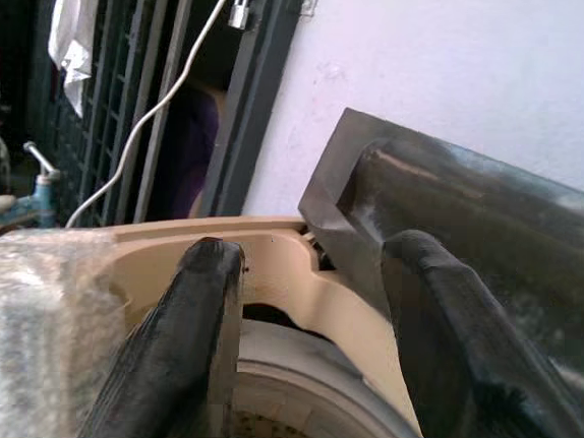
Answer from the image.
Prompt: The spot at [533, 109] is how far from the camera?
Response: About 19.4 in.

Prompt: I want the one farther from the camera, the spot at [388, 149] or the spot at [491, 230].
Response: The farther one is the spot at [388, 149].

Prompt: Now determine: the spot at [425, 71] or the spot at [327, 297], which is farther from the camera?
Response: The spot at [425, 71] is deeper.

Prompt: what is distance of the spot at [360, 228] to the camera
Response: Approximately 16.7 in.

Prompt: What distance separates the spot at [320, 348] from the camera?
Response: The spot at [320, 348] sits about 19.7 in away.

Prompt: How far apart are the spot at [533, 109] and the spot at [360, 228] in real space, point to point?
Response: approx 10.5 in

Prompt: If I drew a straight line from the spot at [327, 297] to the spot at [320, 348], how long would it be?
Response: 3.3 in or so.

